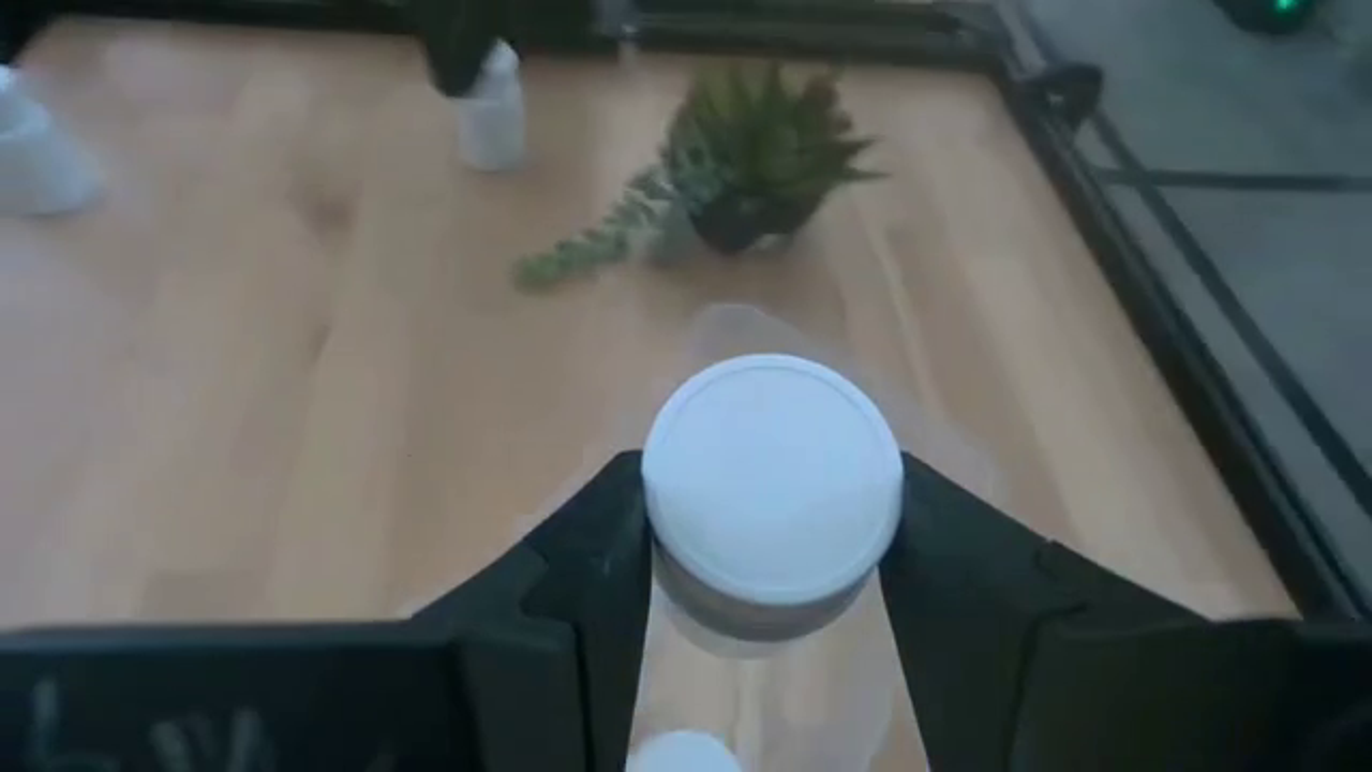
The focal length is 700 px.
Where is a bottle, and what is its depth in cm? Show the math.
Pixel: (487, 108)
Edges: (454, 111), (522, 103)
Apparent size = sqrt((522 - 454)^2 + (111 - 103)^2) = 68 px
Real size: about 4.1 cm
Distance = focal length * real size / apparent size = 700 * 4.1 / 68 = 42.2 cm
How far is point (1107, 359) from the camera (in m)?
0.42
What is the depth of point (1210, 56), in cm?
265.4
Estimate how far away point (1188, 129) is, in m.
2.34
